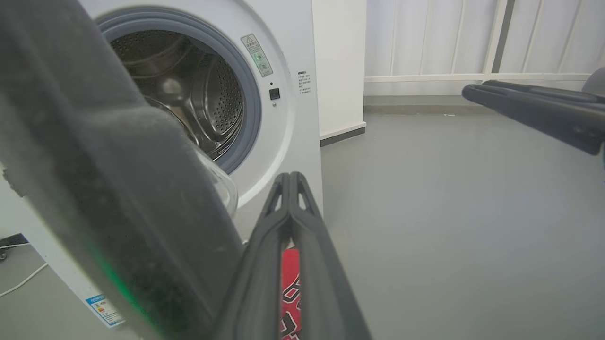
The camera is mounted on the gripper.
- How far away from the viewer does the surface at x=379, y=196 sit?
- 0.908 m.
- What distance separates the surface at x=288, y=72 from the camera?
- 0.471 m.
- What's the depth to the surface at x=445, y=151?
- 1.168 m.
